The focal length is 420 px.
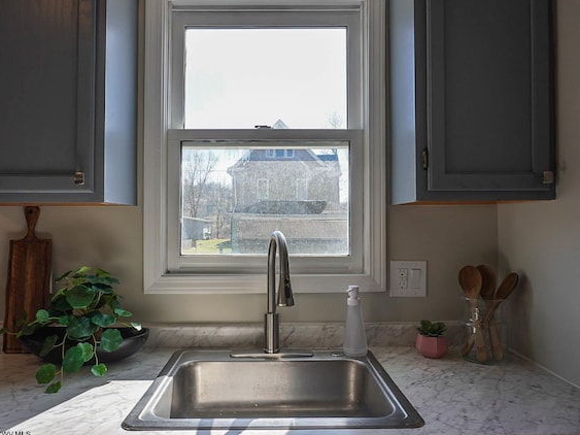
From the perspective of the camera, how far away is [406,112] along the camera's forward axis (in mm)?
1297

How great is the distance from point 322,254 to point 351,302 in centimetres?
28

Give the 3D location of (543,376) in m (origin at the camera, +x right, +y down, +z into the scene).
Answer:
(0.71, 0.44, 1.20)

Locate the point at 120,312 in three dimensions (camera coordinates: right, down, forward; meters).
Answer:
(-0.52, 0.29, 1.26)

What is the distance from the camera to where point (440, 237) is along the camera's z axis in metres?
1.52

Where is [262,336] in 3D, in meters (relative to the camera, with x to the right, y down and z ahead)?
(-0.10, 0.41, 1.45)

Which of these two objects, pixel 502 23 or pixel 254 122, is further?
pixel 254 122

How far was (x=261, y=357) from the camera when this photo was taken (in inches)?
52.3

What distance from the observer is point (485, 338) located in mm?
1307

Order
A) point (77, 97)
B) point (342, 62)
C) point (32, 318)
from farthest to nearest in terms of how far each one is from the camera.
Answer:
point (342, 62) > point (32, 318) > point (77, 97)

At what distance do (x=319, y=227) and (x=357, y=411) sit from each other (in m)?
0.63

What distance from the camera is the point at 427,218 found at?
1.52 metres

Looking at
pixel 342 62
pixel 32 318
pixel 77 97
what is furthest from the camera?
pixel 342 62

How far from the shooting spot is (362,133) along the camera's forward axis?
1.56 meters

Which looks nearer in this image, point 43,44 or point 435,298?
point 43,44

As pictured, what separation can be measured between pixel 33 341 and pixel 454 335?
135 cm

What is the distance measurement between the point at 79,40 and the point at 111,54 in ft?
0.29

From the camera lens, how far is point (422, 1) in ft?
3.96

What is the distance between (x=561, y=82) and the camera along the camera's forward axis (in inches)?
47.2

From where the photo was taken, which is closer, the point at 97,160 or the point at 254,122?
the point at 97,160

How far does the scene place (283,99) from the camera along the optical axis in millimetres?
1603

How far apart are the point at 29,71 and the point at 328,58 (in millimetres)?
1004

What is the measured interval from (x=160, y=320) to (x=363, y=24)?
1.30 meters
